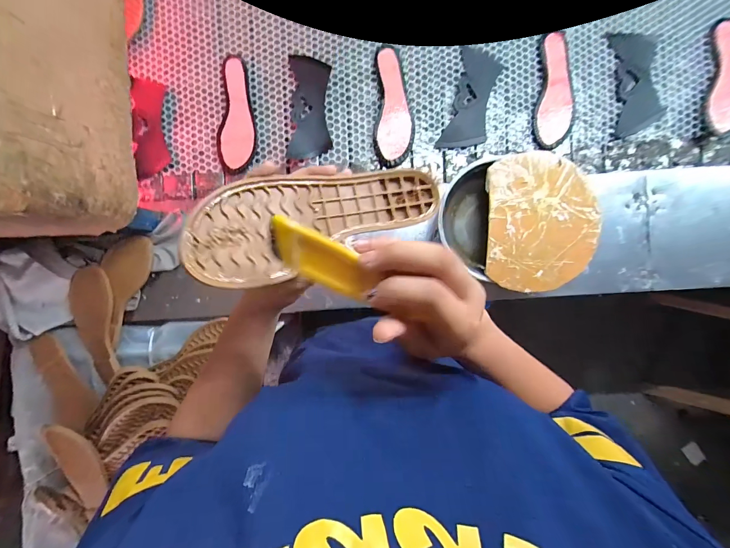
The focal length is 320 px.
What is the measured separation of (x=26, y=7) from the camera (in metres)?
0.382

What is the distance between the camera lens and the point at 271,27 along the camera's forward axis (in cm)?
67.0

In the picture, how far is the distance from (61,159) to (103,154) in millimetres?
69

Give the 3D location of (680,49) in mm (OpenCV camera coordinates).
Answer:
(637, -453, 645)

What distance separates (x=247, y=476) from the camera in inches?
7.49

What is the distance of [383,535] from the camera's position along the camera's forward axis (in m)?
0.164

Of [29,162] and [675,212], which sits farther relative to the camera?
[675,212]

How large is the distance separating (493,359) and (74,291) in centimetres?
75.6

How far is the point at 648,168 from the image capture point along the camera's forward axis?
0.669 m

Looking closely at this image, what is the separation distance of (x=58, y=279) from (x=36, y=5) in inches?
17.35

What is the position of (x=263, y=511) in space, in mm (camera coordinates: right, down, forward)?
(-55, 129, 174)

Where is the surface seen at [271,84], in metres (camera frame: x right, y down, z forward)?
(-0.194, -0.395, 0.664)

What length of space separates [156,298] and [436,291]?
0.655 metres

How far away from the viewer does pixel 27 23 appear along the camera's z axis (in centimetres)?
38.1

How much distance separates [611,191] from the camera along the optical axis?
667 millimetres

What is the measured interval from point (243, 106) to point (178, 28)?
0.226m

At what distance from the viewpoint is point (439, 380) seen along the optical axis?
26.7 centimetres

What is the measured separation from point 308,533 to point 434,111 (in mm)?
707

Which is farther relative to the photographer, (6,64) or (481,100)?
(481,100)

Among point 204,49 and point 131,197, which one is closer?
point 131,197

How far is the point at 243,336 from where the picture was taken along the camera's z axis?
32.7 cm

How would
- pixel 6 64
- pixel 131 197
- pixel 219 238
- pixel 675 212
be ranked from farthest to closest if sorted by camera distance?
pixel 675 212 > pixel 131 197 > pixel 6 64 > pixel 219 238

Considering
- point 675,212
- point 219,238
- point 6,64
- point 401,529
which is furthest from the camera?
point 675,212
